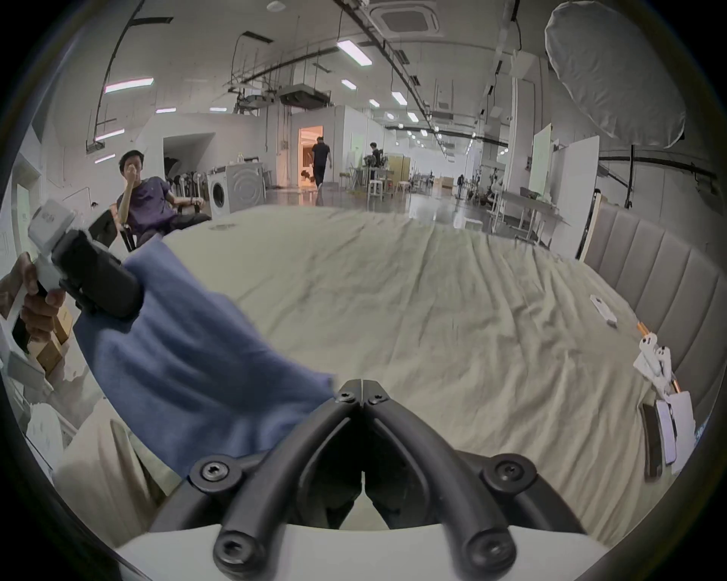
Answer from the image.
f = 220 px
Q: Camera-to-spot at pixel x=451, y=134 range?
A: 209.9 inches
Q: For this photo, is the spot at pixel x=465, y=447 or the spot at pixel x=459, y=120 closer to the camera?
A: the spot at pixel x=465, y=447
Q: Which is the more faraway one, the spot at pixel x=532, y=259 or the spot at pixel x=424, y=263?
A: the spot at pixel x=532, y=259
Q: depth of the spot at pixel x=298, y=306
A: 13.4 inches
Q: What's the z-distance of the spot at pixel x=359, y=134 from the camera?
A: 243.1 inches
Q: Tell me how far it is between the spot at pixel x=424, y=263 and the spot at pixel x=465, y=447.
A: 16.6 inches
